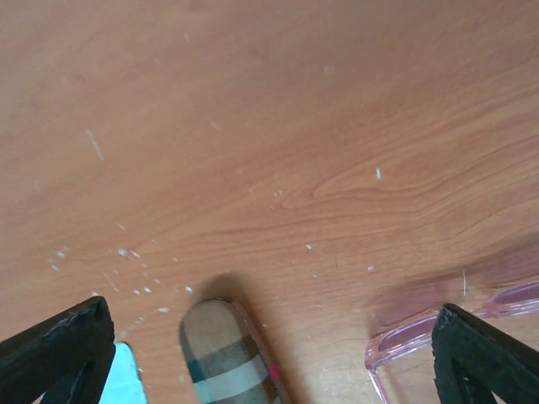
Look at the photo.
How much should the end effector move right or left, up or down, and forward or back to get to the plaid case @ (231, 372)? Round it. Reply in plain English.
=> Should be 3cm to the left, 15cm down and 8cm forward.
